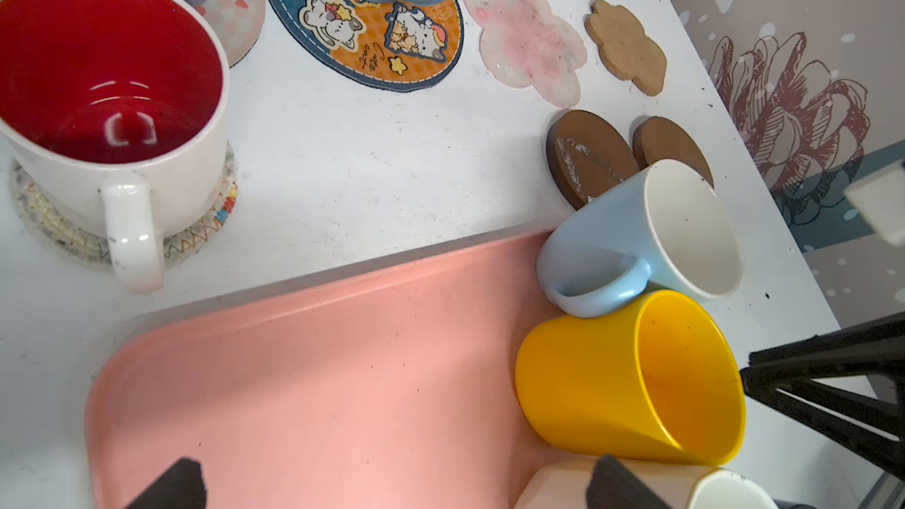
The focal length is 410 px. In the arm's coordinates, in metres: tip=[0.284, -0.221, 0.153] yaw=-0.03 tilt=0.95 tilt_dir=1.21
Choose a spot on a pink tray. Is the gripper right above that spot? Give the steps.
Pink tray: at (337, 398)
Where the gripper would land: (284, 449)
Error right in the picture ≈ 0.027 m
Error up in the picture ≈ 0.024 m
Picture right, in the arm's axes = (cos(yaw), sin(yaw)) = (cos(-0.03), sin(-0.03)) = (1.000, -0.030)
Picture up, in the arm's axes = (-sin(yaw), cos(yaw)) = (0.030, 1.000)
Move = error right × picture right + error up × picture up = 0.027 × (1.000, -0.030) + 0.024 × (0.030, 1.000) = (0.028, 0.023) m
New position = tip + move = (0.284, -0.221) + (0.028, 0.023) = (0.312, -0.198) m
Length of the move = √(0.028² + 0.023²) = 0.036 m
Lined up (within 0.02 m)? 0.036 ≥ 0.02, so no
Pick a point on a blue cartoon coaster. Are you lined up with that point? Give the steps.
Blue cartoon coaster: at (393, 46)
Where the gripper would land: (284, 449)
Error right in the picture ≈ 0.061 m
Error up in the picture ≈ 0.281 m
Picture right, in the arm's axes = (cos(yaw), sin(yaw)) = (cos(-0.03), sin(-0.03)) = (1.000, -0.030)
Picture up, in the arm's axes = (-sin(yaw), cos(yaw)) = (0.030, 1.000)
Move = error right × picture right + error up × picture up = 0.061 × (1.000, -0.030) + 0.281 × (0.030, 1.000) = (0.069, 0.279) m
New position = tip + move = (0.284, -0.221) + (0.069, 0.279) = (0.353, 0.058) m
Length of the move = √(0.069² + 0.279²) = 0.287 m
Lined up (within 0.02 m)? 0.287 ≥ 0.02, so no
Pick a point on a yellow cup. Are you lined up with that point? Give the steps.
Yellow cup: at (627, 380)
Where the gripper would land: (284, 449)
Error right in the picture ≈ 0.153 m
Error up in the picture ≈ 0.030 m
Picture right, in the arm's axes = (cos(yaw), sin(yaw)) = (cos(-0.03), sin(-0.03)) = (1.000, -0.030)
Picture up, in the arm's axes = (-sin(yaw), cos(yaw)) = (0.030, 1.000)
Move = error right × picture right + error up × picture up = 0.153 × (1.000, -0.030) + 0.030 × (0.030, 1.000) = (0.154, 0.025) m
New position = tip + move = (0.284, -0.221) + (0.154, 0.025) = (0.438, -0.196) m
Length of the move = √(0.154² + 0.025²) = 0.156 m
Lined up (within 0.02 m)? 0.156 ≥ 0.02, so no
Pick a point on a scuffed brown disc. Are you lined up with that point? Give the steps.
Scuffed brown disc: at (586, 149)
Where the gripper would land: (284, 449)
Error right in the picture ≈ 0.253 m
Error up in the picture ≈ 0.233 m
Picture right, in the arm's axes = (cos(yaw), sin(yaw)) = (cos(-0.03), sin(-0.03)) = (1.000, -0.030)
Picture up, in the arm's axes = (-sin(yaw), cos(yaw)) = (0.030, 1.000)
Move = error right × picture right + error up × picture up = 0.253 × (1.000, -0.030) + 0.233 × (0.030, 1.000) = (0.260, 0.225) m
New position = tip + move = (0.284, -0.221) + (0.260, 0.225) = (0.544, 0.004) m
Length of the move = √(0.260² + 0.225²) = 0.344 m
Lined up (within 0.02 m)? 0.344 ≥ 0.02, so no
